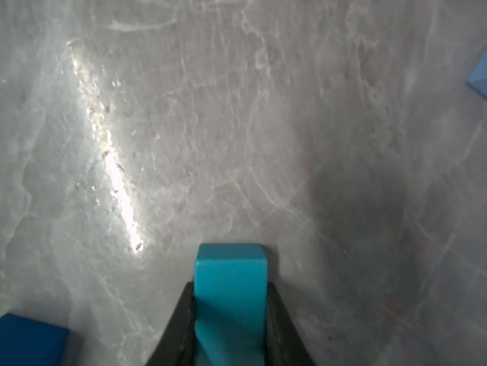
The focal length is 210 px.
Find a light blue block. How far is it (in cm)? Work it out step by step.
Position in the image: (229, 266)
Edges: (196, 305), (264, 305)
Apparent size = 264 − 196 = 68 px
Real size ≈ 2.6 cm
Distance from the camera = focal length × real size ÷ apparent size = 210 × 2.6 ÷ 68 = 8.0 cm
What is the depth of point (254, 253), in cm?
8.2
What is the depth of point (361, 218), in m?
0.09
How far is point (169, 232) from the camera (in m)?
0.09
